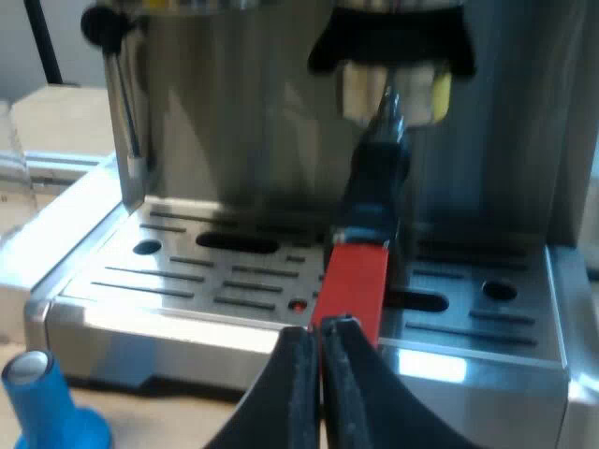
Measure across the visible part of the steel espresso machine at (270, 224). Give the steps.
Physical span ≈ 37.6 cm
Edge pixels: (28, 224), (579, 224)
Span in the image = 579 - 28 = 551 px
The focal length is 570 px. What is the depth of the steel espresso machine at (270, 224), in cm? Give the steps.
Distance from the camera = focal length · physical span / span in the image = 570 · 37.6 / 551 = 38.9 cm
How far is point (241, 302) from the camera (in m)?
0.328
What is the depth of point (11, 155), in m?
0.442
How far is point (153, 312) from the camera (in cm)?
32.4
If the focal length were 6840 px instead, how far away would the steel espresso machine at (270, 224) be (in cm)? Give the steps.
Distance from the camera = focal length · physical span / span in the image = 6840 · 37.6 / 551 = 466.8 cm
